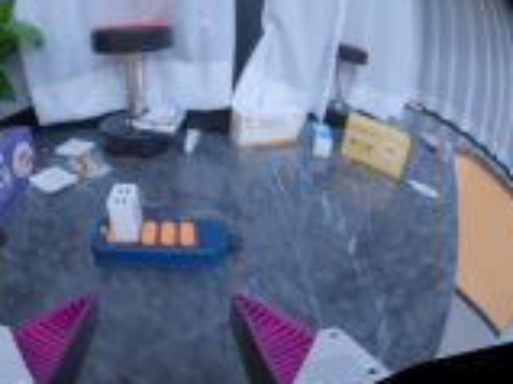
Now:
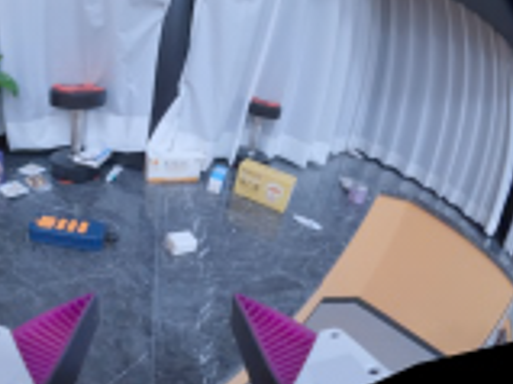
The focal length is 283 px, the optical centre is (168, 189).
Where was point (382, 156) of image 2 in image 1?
[439, 110]
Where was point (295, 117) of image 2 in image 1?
[376, 66]
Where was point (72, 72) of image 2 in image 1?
[119, 10]
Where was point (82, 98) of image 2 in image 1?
[141, 35]
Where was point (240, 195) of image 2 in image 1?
[351, 158]
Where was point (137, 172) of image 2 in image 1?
[220, 136]
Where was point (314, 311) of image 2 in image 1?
hidden
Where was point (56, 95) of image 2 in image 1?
[101, 36]
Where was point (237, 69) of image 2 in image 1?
[327, 3]
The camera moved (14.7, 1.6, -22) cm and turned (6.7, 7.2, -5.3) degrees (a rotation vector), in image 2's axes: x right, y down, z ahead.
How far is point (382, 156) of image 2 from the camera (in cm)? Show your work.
Same point in image 1: (439, 110)
Lens distortion: too large to triangulate
Estimated depth: about 160.4 cm
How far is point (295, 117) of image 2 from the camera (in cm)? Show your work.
Same point in image 1: (376, 66)
Lens distortion: too large to triangulate
Estimated depth: about 110.8 cm
